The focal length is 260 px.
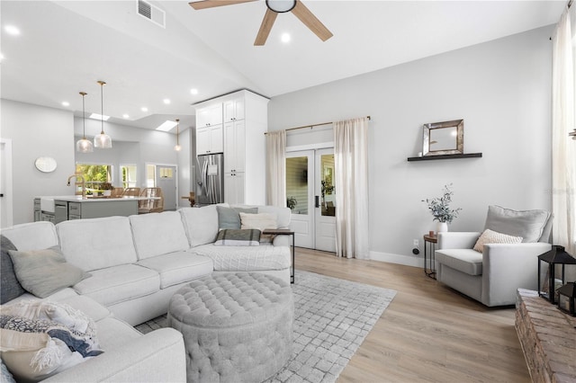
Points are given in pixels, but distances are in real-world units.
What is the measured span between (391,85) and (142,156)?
310 inches

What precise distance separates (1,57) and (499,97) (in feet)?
23.4

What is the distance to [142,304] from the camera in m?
2.21

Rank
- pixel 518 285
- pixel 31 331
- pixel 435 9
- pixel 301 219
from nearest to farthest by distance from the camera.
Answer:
pixel 31 331, pixel 518 285, pixel 435 9, pixel 301 219

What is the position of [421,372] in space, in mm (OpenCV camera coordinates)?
(890, 1208, 1736)

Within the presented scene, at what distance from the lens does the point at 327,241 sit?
16.2ft

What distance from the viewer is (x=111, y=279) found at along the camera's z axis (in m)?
2.10

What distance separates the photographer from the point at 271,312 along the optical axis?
5.40ft

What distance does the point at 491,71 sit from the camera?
3463 millimetres

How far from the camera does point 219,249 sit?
301cm

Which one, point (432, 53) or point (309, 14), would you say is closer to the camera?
point (309, 14)

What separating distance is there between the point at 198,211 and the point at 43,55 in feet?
11.1

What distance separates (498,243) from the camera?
2812 millimetres

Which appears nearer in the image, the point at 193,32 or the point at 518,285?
the point at 518,285

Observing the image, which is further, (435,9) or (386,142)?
(386,142)

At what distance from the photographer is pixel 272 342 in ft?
5.35

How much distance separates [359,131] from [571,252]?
9.53ft

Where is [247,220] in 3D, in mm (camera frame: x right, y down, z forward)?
(-538, 393, 3502)

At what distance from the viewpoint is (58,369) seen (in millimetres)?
815

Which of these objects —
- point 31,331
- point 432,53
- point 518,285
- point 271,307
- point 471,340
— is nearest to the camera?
point 31,331

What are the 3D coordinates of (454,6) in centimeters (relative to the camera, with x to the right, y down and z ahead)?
(195, -217, 306)

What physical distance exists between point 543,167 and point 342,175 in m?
2.57

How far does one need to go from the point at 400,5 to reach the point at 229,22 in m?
2.33
